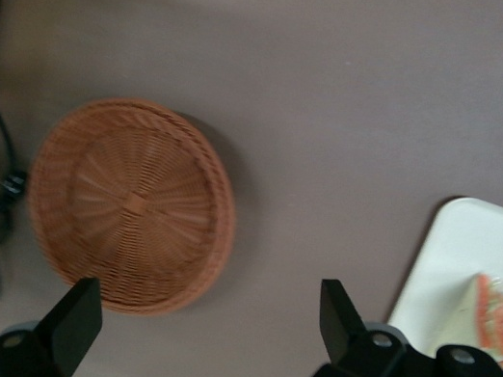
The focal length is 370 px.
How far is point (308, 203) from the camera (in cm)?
50.1
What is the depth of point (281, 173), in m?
0.50
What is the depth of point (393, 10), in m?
0.45
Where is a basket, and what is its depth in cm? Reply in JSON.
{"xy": [133, 206], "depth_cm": 52.9}
